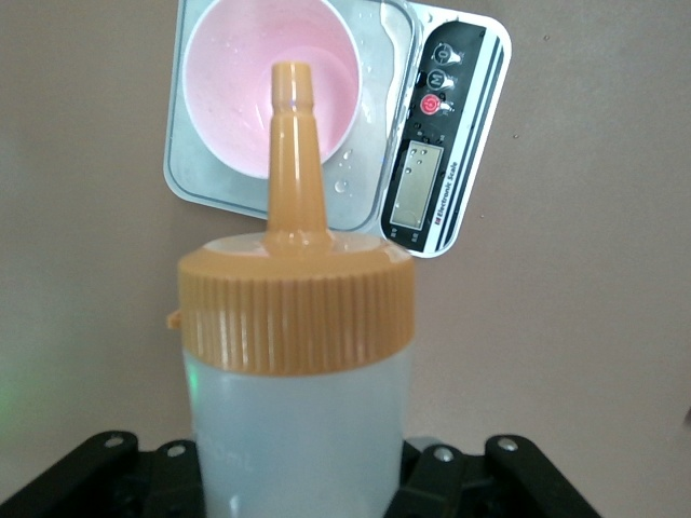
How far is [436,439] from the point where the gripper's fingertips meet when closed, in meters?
0.201

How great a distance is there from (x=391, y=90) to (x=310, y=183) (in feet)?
0.604

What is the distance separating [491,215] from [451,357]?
0.113 m

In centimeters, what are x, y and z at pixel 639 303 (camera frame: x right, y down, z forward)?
(20.5, 3.0, 29.1)

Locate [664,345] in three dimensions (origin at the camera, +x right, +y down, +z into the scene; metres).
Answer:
(0.226, 0.061, 0.296)

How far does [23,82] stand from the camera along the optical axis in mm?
316

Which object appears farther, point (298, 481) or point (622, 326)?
point (622, 326)

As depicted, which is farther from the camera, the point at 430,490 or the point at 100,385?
the point at 100,385

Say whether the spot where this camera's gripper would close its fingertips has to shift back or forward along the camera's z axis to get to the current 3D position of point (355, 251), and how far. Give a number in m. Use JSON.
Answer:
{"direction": "forward", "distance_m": 0.100}

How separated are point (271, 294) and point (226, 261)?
0.042ft

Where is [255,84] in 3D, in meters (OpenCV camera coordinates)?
(-0.048, -0.090, 0.212)

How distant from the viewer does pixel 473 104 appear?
257 millimetres

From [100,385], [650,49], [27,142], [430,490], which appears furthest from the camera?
[100,385]

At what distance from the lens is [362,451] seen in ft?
0.284

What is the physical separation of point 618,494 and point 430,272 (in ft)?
0.778

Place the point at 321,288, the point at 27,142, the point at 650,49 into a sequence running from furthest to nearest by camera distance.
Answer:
the point at 27,142 > the point at 650,49 > the point at 321,288

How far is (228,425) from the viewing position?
3.06 inches

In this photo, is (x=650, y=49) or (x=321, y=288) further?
(x=650, y=49)

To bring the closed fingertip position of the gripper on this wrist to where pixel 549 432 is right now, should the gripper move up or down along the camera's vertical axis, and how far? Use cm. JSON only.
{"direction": "down", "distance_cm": 7.5}

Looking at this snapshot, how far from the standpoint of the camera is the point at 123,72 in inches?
11.93

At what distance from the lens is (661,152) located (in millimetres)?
266

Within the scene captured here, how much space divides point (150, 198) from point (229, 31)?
18.4 centimetres

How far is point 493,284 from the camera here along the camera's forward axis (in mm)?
303

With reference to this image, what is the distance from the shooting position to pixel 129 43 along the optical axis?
29.7cm

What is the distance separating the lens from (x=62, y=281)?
0.356 metres

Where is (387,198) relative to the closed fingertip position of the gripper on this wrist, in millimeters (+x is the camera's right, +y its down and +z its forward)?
(37, -102, 115)

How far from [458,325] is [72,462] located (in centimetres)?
26.5
